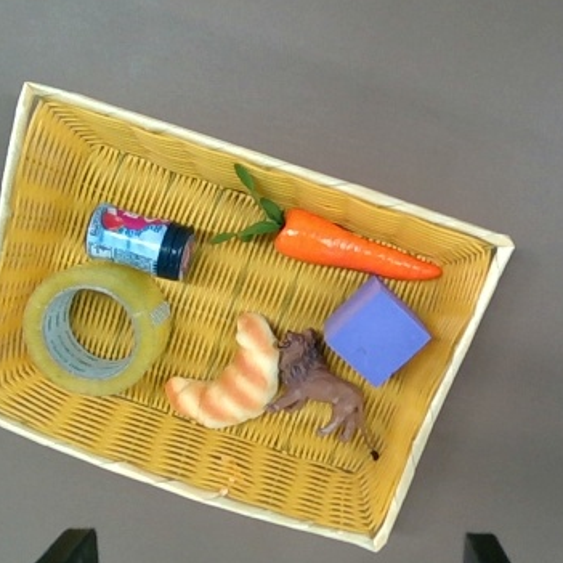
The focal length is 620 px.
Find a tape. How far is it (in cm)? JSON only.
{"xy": [58, 352], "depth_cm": 53.4}
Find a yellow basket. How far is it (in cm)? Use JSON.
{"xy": [84, 151], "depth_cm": 52.2}
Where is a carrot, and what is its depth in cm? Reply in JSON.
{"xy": [308, 238], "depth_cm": 50.9}
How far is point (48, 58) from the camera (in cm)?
51.8
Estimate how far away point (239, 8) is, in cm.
50.5
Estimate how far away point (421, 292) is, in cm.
55.1
